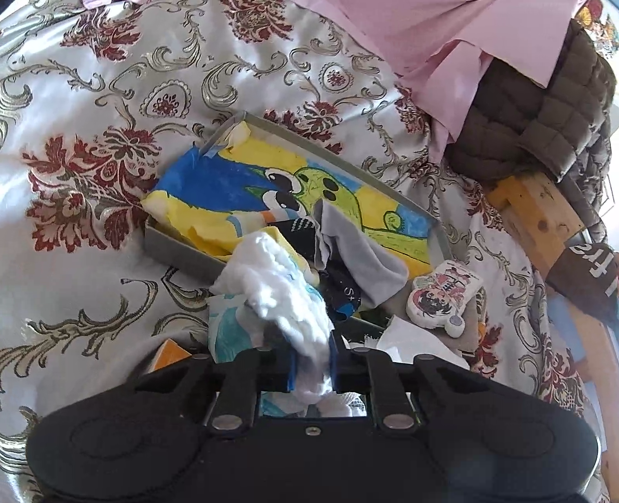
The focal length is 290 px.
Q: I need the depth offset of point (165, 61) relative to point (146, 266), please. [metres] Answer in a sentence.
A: The offset in depth of point (165, 61) relative to point (146, 266) is 0.105 m.
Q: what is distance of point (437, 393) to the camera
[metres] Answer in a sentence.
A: The distance from the camera to point (437, 393) is 0.066 m.
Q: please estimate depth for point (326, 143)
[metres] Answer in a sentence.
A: Seen from the camera, point (326, 143) lies at a depth of 0.442 m.
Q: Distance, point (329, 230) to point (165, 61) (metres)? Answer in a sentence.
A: The distance separating point (329, 230) and point (165, 61) is roughly 0.335 m.
